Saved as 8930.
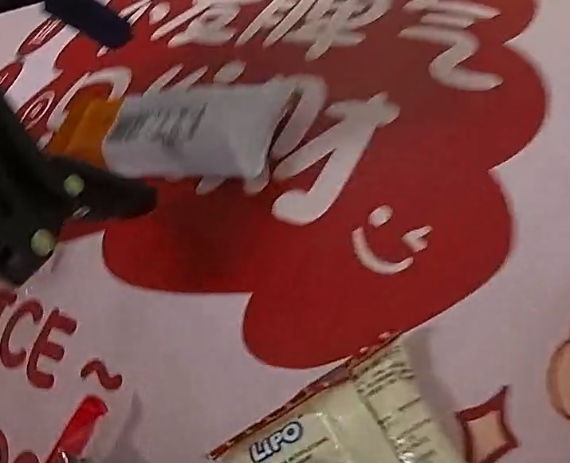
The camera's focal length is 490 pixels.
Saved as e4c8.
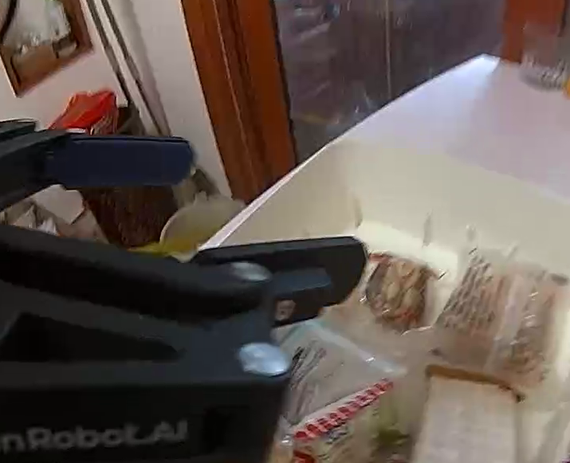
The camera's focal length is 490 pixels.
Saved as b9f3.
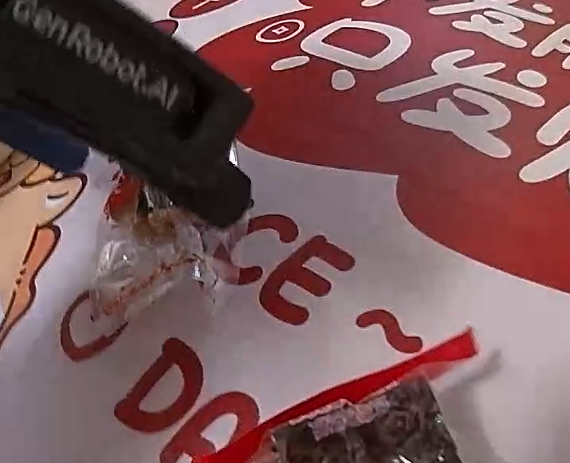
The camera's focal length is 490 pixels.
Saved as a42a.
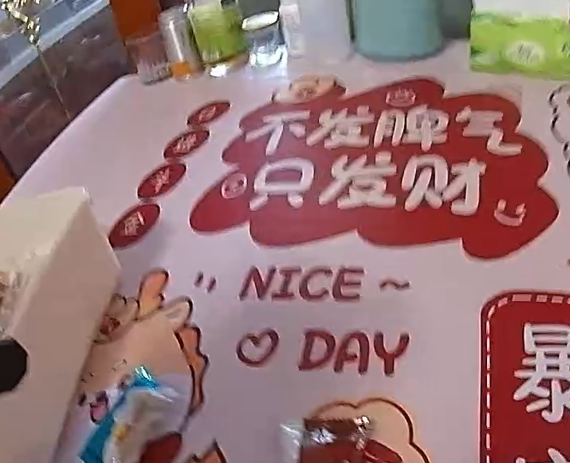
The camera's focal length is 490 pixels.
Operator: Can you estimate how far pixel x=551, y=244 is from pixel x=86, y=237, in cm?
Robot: 35.5 cm.
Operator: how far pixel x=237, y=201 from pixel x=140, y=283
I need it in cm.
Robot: 11.4 cm.
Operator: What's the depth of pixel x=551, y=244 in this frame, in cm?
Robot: 32.6 cm.
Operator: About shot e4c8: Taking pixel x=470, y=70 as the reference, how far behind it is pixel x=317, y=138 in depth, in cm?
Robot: 54.2 cm.
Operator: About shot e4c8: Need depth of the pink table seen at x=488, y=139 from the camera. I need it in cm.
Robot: 52.7 cm.
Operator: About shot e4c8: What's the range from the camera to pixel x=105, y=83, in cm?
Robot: 141.4 cm.
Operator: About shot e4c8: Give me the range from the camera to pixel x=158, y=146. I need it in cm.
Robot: 17.3 cm.
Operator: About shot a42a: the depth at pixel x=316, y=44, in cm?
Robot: 64.3 cm.
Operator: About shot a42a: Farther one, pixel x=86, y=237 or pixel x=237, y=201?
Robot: Pixel x=237, y=201.
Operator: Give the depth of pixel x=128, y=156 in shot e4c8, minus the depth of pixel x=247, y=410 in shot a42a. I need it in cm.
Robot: -12.5 cm.
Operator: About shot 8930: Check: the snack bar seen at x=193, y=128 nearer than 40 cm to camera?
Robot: Yes.
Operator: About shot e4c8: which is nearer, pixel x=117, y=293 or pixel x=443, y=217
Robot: Pixel x=117, y=293.
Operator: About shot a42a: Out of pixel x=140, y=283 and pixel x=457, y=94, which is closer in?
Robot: Pixel x=140, y=283.
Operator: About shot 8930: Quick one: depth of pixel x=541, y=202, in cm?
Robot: 16.3 cm.
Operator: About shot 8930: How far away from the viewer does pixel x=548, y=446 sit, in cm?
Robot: 11.8 cm.
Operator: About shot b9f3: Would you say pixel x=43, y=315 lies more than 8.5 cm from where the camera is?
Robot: Yes.
